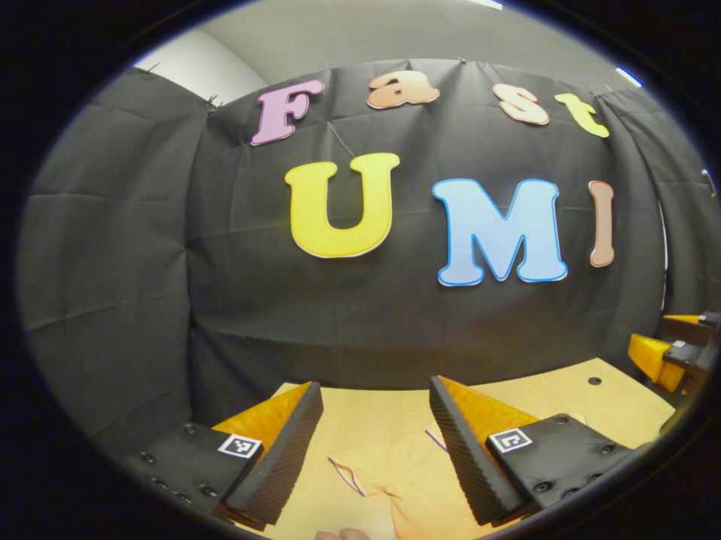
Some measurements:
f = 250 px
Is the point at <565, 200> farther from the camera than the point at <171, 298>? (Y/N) N.
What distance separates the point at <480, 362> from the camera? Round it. 0.63 m.
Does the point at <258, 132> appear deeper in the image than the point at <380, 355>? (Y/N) Y.
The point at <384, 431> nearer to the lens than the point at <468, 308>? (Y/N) Y.
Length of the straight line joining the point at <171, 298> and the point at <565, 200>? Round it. 1.49 m.
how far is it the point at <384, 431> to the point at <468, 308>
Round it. 0.45 m.
